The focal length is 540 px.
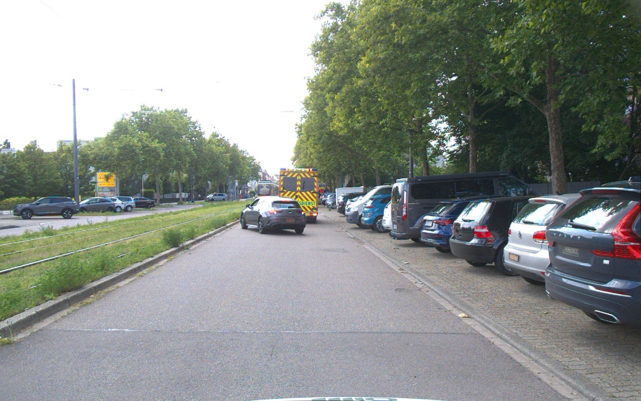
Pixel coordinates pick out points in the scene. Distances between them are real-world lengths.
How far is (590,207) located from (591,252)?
767 mm

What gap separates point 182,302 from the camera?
304 inches

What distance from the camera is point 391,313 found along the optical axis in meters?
7.25

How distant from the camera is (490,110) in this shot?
94.3 ft

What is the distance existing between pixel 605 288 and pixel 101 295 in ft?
22.1

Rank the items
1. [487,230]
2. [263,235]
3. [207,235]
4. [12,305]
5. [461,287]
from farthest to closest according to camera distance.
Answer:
[263,235] → [207,235] → [487,230] → [461,287] → [12,305]

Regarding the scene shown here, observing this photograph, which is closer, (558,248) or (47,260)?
(558,248)

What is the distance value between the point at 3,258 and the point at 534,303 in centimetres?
1167

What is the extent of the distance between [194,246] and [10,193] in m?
38.4

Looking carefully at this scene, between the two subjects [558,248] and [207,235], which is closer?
[558,248]

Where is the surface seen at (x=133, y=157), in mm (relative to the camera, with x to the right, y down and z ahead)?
(-19907, -3890, 55922)

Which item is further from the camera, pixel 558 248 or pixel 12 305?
pixel 12 305

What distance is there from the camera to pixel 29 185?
176 feet

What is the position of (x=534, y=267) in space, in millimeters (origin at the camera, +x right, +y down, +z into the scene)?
(3128, 999, 8068)

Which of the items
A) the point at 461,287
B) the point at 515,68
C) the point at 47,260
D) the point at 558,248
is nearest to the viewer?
the point at 558,248

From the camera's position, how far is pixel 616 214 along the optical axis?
5.01 meters

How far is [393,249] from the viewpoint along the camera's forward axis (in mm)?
15911

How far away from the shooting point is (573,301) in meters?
5.65

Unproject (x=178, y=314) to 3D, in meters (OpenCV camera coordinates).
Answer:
(-1.90, 1.44, 6.96)

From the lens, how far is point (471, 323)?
265 inches

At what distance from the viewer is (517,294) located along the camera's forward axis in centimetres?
832

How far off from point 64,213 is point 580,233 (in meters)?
40.6

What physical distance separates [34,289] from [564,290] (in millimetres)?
7035
